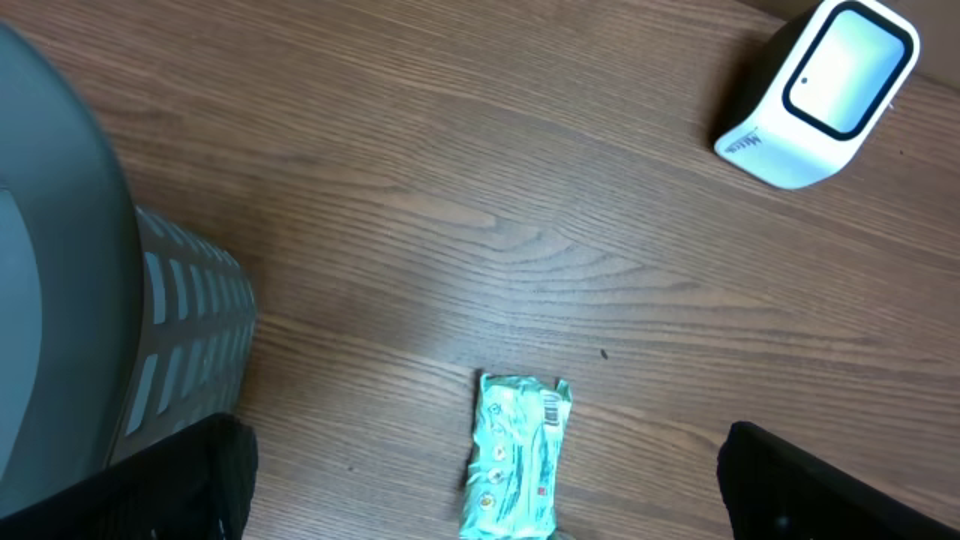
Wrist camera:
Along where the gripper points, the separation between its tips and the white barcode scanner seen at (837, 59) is 31.9 cm.
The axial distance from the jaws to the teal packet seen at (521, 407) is 21.7 cm.
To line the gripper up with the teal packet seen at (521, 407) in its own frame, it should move 3.0 cm right and 18.4 cm down.
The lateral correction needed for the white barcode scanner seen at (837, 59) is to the right.
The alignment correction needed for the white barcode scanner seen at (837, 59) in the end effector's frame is 26.3 cm right and 5.6 cm up.
